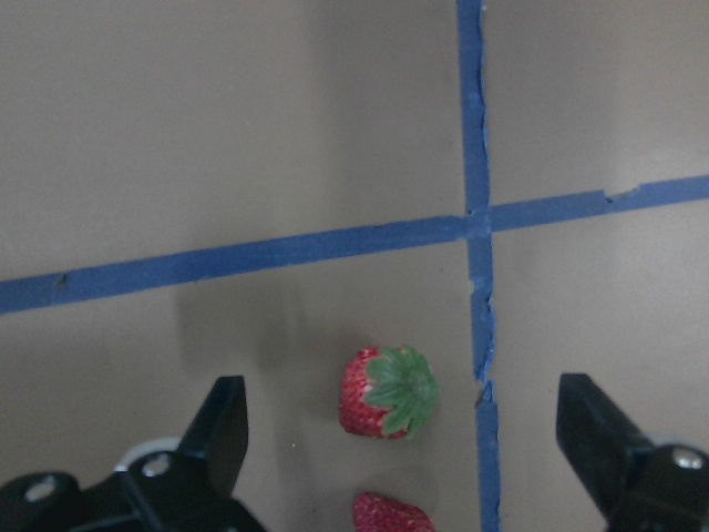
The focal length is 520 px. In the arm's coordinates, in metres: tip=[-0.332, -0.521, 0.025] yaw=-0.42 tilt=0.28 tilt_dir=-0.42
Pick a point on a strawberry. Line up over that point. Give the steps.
Strawberry: at (390, 388)
Going straight down, the gripper lands at: (398, 387)
Offset right in the image ~ -0.002 m
Offset up in the image ~ 0.000 m
Image right, in the arm's axes = (cos(yaw), sin(yaw)) = (cos(-0.42), sin(-0.42)) = (0.913, -0.408)
Image up, in the arm's axes = (-sin(yaw), cos(yaw)) = (0.408, 0.913)
Move = offset right * image right + offset up * image up = -0.002 * (0.913, -0.408) + 0.000 * (0.408, 0.913) = (-0.002, 0.001) m
New position = tip + move = (-0.332, -0.521) + (-0.002, 0.001) = (-0.334, -0.520) m
Length of the move = sqrt((-0.002)**2 + 0.001**2) = 0.002 m
Lined up before the move (within 0.02 m)? 0.002 < 0.02, so yes
